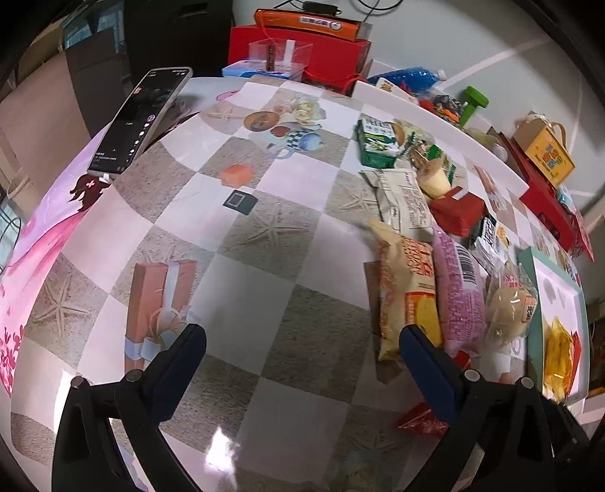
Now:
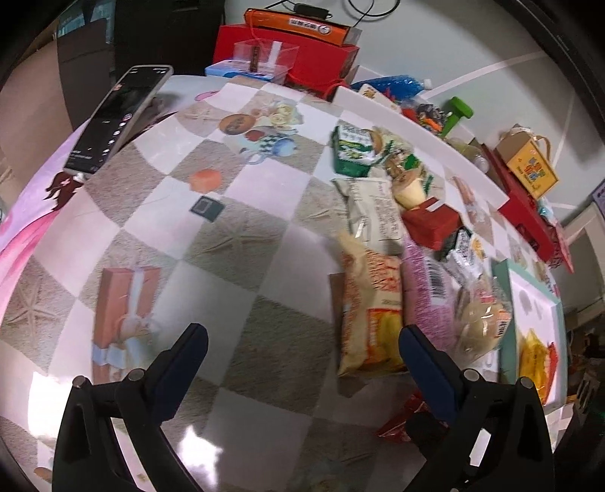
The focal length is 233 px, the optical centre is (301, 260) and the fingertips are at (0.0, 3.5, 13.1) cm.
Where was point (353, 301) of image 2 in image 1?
[390, 286]
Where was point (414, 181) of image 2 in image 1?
[438, 170]
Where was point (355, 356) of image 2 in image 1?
[393, 340]
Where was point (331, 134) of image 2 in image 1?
[355, 127]
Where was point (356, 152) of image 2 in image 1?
[381, 144]
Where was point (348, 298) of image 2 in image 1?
[385, 284]
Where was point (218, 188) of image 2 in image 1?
[249, 182]
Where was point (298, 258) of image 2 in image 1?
[333, 247]
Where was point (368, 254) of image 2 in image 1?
[402, 240]
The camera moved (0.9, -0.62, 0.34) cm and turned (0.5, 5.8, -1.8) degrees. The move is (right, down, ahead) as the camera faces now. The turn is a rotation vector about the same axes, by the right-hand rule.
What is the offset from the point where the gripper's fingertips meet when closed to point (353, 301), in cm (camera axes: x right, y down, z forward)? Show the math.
In image 1: (390, 286)
Lens distortion: small
With the camera's turn undone = (390, 286) rotated by (-0.5, -5.8, 1.8) degrees = (363, 290)
Shift in y = 290 - 301 = -11 px
Pixels from centre = 290 - 260 = 30 px
Depth = (focal length * move down - pixels from centre * move ahead) / shift = (233 * (-0.62) - 30 * 0.34) / (-11) = (-144.46 - 10.2) / (-11) = -154.66 / (-11) = 14.1 cm
Right of the camera = (x - centre x) * depth / focal length = (353 - 301) * 14.1 / 233 = 3.1 cm
Down from the camera = (y - centre y) * depth / focal length = (301 - 260) * 14.1 / 233 = 2.5 cm
Offset = (right, down, depth) - fingertips = (3.1, 2.5, 14.1) - (0.0, 3.5, 13.1) = (3.1, -1.0, 1.0) cm
Would the fingertips close on that exact spot? maybe
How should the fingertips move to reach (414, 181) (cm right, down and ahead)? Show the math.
In image 1: (438, 170)
Lens distortion: too large to triangulate
Depth by eye ≈ 21.4 cm
Right of the camera ≈ 11.9 cm
Down from the camera ≈ -8.3 cm
Offset = (right, down, depth) - fingertips = (11.9, -8.3, 21.4) - (0.0, 3.5, 13.1) = (11.9, -11.8, 8.3) cm
Would the fingertips close on that exact spot? no
